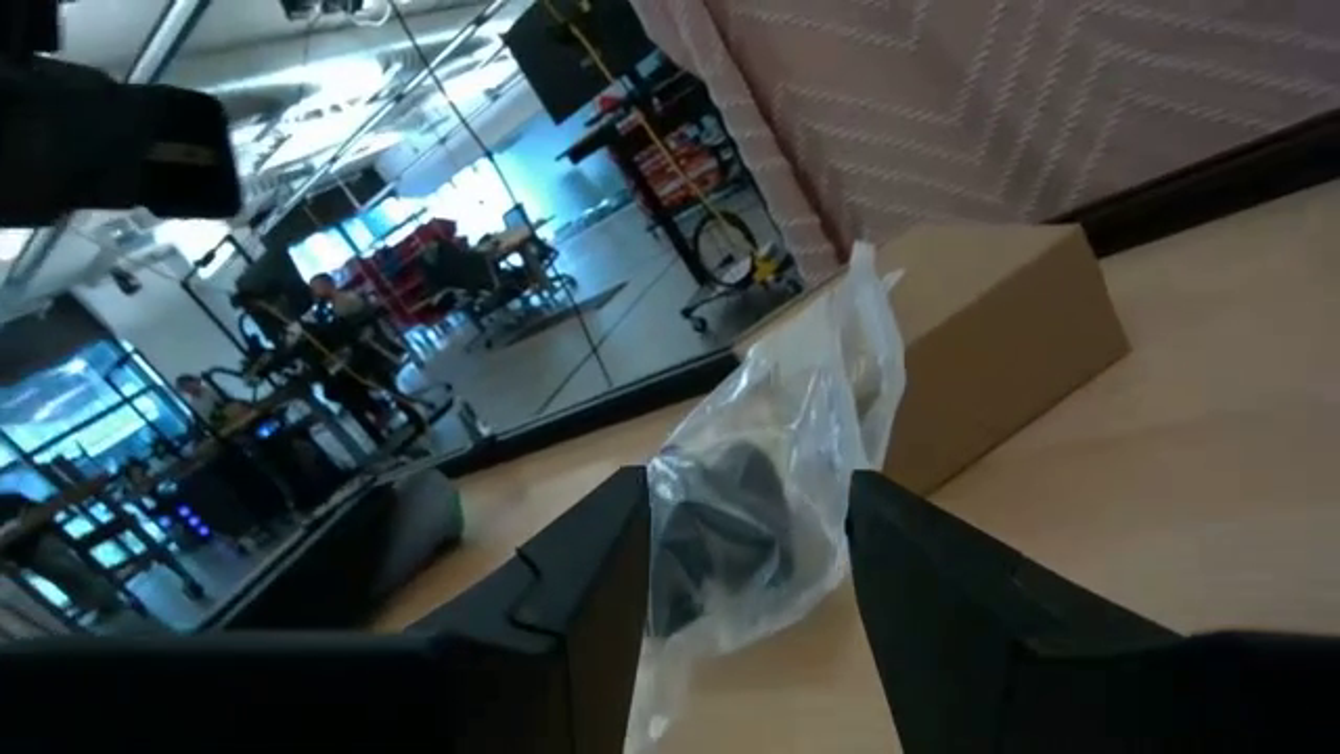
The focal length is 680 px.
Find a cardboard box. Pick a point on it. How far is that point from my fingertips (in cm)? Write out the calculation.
Where the fingertips would meet: pixel (741, 495), depth ~ 10.9 cm
Cardboard box: pixel (1001, 304), depth ~ 22.1 cm
Forward = object depth - fingertip depth = 22.1 - 10.9 = 11.2 cm
Right of the fingertips ~ 9.6 cm
Down from the fingertips ~ -4.3 cm
Distance = sqrt(forward**2 + right**2 + down**2) = sqrt(11.2**2 + 9.6**2 + (-4.3)**2) = 15.4 cm
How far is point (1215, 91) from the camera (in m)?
0.735
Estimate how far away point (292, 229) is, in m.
4.672
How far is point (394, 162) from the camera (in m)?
4.919
